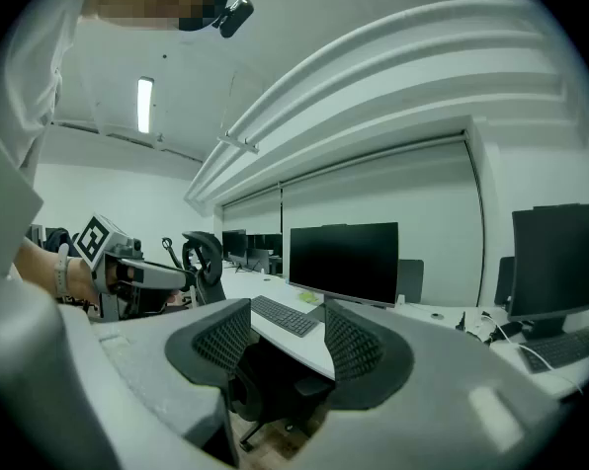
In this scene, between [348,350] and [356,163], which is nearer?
[348,350]

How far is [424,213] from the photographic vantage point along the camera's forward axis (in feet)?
2.731

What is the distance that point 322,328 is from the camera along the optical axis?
1.928ft

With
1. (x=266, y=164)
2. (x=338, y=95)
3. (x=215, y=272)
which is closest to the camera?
(x=215, y=272)

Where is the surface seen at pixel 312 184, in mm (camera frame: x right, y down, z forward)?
(191, -523, 1476)

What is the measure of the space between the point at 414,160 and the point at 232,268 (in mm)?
2137

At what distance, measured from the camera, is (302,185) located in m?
1.565

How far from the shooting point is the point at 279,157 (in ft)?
4.981

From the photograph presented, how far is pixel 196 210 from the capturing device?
335.8 centimetres

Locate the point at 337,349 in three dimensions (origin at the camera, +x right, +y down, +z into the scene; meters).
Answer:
(0.028, 0.074, 0.082)

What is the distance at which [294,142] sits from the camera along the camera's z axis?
1.278 metres

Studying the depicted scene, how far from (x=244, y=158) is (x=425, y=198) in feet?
6.637

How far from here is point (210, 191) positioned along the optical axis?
2.719m

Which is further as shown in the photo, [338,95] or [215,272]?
[338,95]

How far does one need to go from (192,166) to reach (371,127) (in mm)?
4290

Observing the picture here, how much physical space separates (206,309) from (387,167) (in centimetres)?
131.8

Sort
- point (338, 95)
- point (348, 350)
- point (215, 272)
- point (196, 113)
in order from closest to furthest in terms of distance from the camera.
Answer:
point (348, 350)
point (215, 272)
point (338, 95)
point (196, 113)

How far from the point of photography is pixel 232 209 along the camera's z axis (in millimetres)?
2748

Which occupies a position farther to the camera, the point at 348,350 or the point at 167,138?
the point at 167,138

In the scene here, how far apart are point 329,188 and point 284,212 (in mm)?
644

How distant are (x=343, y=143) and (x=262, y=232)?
1497 millimetres

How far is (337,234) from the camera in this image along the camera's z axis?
2.205 ft

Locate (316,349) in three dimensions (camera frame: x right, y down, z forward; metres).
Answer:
(0.081, 0.405, 0.458)
